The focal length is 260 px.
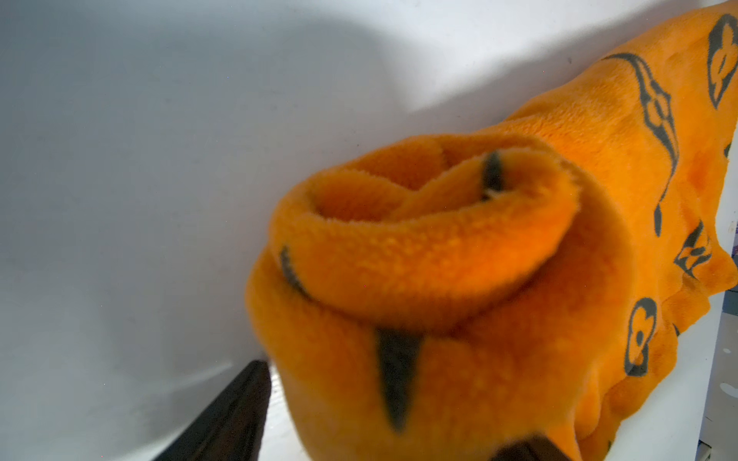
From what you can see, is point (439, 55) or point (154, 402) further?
point (439, 55)

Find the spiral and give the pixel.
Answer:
(420,223)

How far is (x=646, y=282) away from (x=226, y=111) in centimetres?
26.1

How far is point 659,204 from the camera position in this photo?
0.155 m

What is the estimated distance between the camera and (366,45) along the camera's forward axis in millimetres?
94

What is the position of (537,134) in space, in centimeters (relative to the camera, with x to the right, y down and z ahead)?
(7.0, -3.5, 10.6)

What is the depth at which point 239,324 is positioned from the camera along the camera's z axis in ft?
0.298

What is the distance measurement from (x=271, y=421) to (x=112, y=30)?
0.128 metres

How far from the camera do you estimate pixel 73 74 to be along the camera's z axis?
65mm

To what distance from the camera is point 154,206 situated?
0.076 m

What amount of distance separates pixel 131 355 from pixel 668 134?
263 millimetres

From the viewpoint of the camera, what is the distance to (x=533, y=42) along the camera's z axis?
5.07 inches

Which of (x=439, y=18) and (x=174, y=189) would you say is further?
(x=439, y=18)

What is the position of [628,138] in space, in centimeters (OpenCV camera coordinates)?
(12.7, -3.9, 12.4)

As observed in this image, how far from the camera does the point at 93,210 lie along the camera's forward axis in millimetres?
70

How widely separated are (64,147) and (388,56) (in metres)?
0.100

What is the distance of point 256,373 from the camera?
0.272ft
